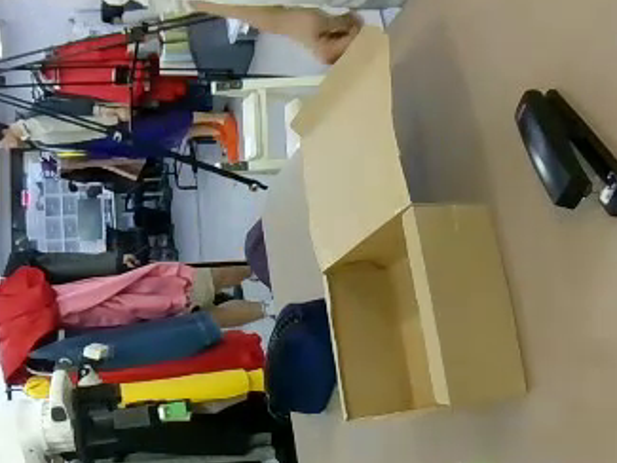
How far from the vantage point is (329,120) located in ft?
2.556

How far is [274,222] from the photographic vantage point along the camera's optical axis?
124.5 cm

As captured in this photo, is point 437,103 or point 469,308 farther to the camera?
point 437,103

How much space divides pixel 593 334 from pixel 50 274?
80.68 inches

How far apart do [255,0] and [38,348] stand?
5.444 feet

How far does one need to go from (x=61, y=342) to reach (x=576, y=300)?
1.890m

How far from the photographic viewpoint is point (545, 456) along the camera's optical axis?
55.7 centimetres

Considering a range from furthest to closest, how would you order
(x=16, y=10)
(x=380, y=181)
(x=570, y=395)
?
(x=16, y=10), (x=380, y=181), (x=570, y=395)

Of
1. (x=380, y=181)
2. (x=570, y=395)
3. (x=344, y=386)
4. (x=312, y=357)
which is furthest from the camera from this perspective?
(x=312, y=357)

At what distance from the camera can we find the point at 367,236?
0.690m

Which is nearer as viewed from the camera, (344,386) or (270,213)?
(344,386)

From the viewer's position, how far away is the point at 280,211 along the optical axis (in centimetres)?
121.1

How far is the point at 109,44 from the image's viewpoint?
4.185 m

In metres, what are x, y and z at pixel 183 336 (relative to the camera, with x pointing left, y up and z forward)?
(0.403, -0.338, 2.166)

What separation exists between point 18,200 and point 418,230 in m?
6.455

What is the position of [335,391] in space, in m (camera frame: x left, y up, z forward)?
(-0.042, -0.242, 1.021)

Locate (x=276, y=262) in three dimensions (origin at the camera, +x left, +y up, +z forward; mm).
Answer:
(59, -57, 1258)

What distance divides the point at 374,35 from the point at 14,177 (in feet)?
20.965

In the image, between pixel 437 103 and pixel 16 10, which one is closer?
pixel 437 103

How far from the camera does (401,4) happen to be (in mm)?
831

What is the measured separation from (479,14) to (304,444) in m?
0.814

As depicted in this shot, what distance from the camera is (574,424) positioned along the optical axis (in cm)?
52.4

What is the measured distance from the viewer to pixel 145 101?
4476 millimetres
